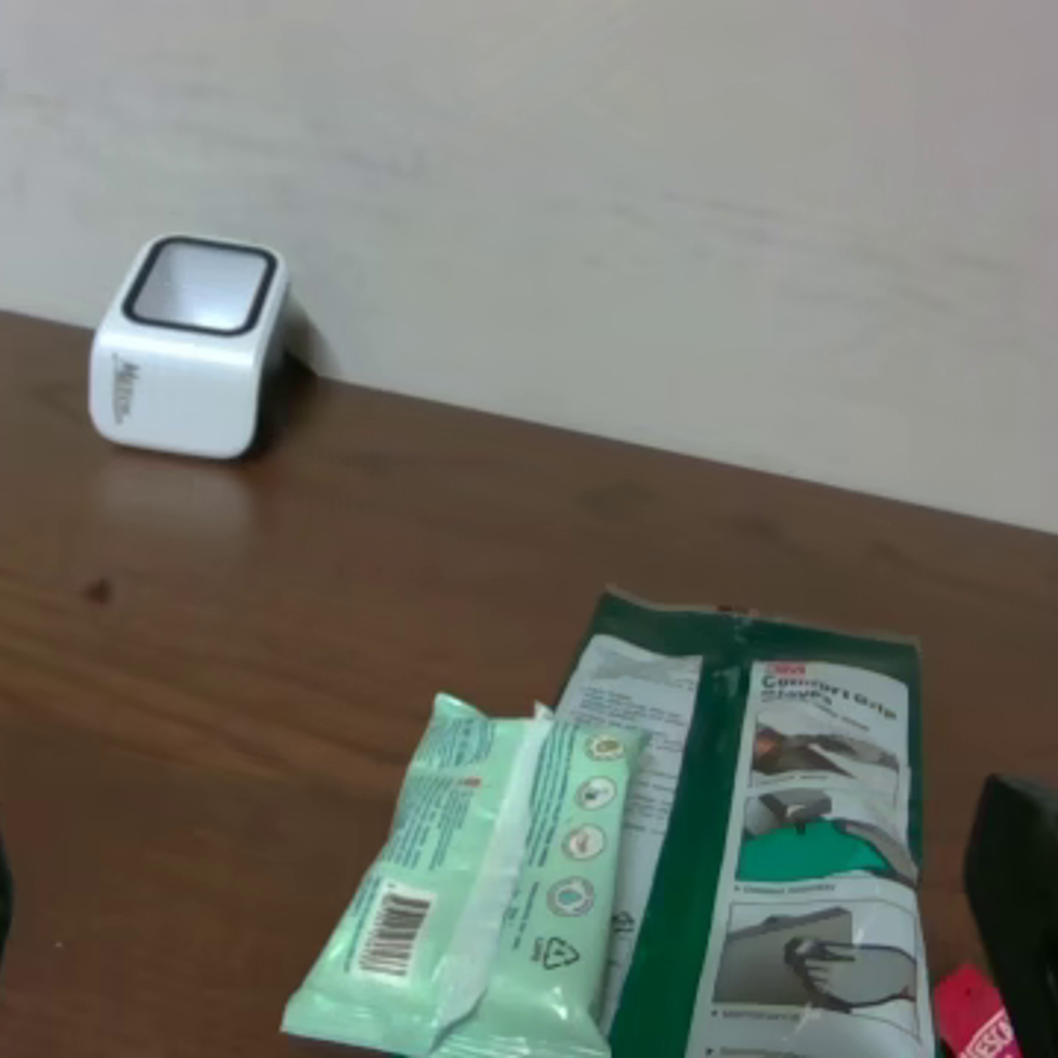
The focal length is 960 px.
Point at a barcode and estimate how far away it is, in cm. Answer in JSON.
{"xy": [401, 912], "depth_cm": 26.4}
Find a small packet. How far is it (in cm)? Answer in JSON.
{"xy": [459, 971], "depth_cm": 24.6}
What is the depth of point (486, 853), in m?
0.277
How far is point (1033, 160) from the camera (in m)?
0.503
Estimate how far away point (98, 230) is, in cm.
61.7
